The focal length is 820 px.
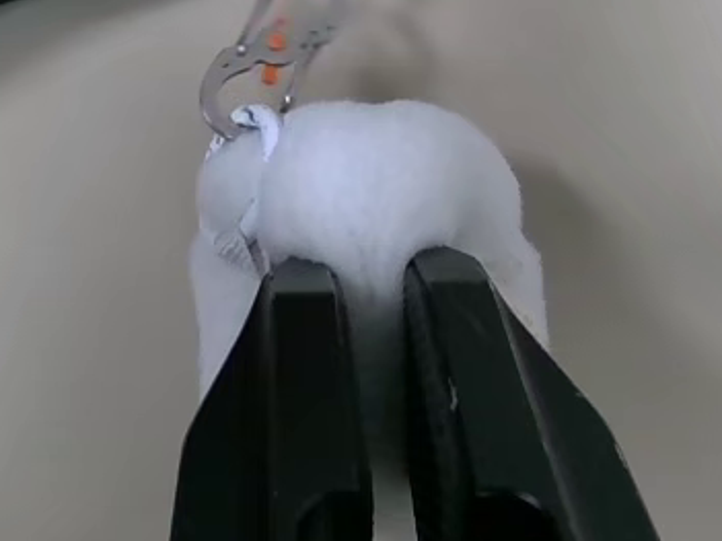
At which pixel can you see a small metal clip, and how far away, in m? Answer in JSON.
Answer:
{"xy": [284, 52], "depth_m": 0.127}

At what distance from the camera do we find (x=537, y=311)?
0.347 feet

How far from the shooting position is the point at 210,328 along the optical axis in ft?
0.349

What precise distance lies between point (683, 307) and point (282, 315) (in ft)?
0.257

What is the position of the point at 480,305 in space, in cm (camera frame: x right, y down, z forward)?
(1.1, 0.3, 7.7)

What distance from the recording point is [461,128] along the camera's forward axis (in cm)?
9.8

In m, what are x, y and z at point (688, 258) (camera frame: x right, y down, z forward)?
(0.051, -0.002, 0.131)

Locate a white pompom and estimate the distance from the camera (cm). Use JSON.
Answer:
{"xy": [377, 184], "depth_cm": 8.8}

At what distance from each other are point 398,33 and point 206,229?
49mm

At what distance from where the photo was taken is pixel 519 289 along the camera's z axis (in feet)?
0.341

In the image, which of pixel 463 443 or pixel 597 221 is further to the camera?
pixel 597 221

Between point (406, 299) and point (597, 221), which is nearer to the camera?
point (406, 299)

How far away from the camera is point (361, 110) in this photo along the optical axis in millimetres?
96

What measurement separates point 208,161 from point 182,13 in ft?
0.117

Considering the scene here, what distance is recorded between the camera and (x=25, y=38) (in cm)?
13.0

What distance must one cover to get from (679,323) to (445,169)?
0.187 feet

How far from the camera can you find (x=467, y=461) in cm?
6.5

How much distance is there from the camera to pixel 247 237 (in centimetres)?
9.8

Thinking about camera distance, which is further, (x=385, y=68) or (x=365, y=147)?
(x=385, y=68)
